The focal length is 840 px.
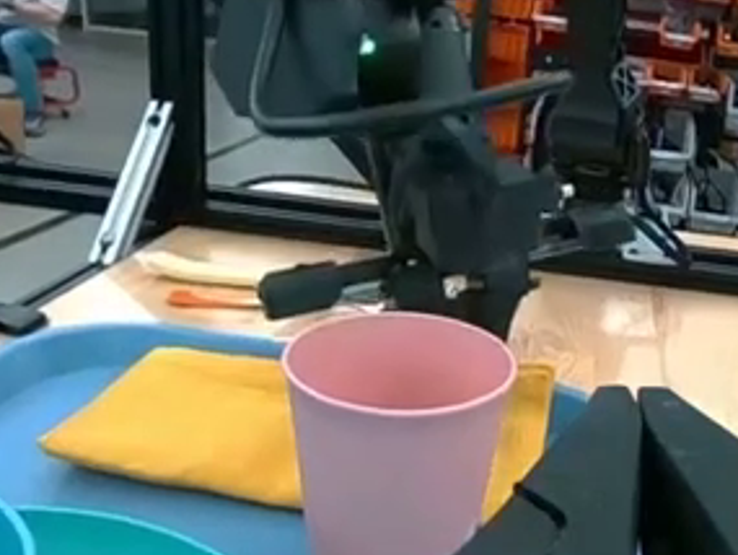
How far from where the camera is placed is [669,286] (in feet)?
2.133

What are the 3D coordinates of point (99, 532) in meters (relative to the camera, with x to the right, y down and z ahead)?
(-0.095, 0.093, 0.331)

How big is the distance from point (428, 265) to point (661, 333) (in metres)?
0.254

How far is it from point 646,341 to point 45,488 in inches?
14.45

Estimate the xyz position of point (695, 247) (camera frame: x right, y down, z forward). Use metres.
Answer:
(0.285, -0.026, 0.693)

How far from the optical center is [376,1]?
351 millimetres

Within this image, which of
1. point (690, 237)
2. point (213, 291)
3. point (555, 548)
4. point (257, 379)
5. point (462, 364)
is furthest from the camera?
point (690, 237)

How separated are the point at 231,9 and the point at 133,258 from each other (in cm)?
35.2

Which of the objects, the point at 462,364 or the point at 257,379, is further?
the point at 257,379

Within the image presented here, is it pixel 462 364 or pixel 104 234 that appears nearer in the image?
pixel 462 364

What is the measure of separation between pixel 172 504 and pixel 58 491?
49 millimetres

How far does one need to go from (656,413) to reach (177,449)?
35.8cm

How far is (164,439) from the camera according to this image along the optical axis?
0.427 m

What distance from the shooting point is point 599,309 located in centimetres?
60.7

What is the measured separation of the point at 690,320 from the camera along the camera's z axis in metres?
0.590

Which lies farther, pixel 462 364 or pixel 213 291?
pixel 213 291

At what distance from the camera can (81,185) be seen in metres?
0.768

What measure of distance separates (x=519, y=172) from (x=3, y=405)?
10.86 inches

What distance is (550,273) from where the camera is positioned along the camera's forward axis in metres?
0.673

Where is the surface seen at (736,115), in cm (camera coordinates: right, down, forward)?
(86.7, -38.6, 185.2)

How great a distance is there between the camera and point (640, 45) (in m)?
1.956

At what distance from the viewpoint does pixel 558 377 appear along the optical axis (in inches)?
19.98

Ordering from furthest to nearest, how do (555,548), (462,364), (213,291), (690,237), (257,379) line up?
1. (690,237)
2. (213,291)
3. (257,379)
4. (462,364)
5. (555,548)
